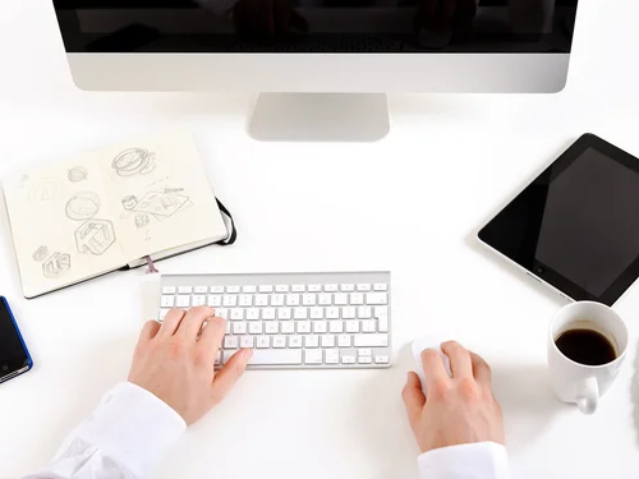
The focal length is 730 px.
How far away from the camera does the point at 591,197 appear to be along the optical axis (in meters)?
0.90

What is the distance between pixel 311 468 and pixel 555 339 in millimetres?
281

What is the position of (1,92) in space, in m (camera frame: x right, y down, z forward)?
(-0.46, -0.21, 1.08)

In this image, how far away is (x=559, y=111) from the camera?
3.28ft

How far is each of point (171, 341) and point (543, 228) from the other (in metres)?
0.46

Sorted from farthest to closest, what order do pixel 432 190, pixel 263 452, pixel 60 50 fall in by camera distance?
1. pixel 60 50
2. pixel 432 190
3. pixel 263 452

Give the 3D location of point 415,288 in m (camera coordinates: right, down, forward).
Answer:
(0.11, 0.06, 0.86)

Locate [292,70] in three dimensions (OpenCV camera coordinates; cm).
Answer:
(-3, -21, 92)

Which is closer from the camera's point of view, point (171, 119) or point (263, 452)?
point (263, 452)

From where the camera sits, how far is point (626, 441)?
74 cm

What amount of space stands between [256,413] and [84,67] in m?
0.49

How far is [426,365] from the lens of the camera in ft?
2.54

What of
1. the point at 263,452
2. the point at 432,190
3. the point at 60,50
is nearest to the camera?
the point at 263,452

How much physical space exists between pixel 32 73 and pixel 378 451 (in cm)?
76

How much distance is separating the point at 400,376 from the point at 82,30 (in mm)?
560

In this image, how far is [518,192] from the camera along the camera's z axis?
926 millimetres

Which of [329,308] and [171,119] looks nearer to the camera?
[329,308]

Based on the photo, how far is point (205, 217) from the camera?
91 centimetres

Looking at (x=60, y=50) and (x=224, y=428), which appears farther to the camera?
(x=60, y=50)

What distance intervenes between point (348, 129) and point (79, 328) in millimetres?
437

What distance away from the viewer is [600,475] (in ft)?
2.37

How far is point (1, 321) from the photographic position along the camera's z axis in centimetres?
86

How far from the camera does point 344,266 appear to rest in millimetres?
883
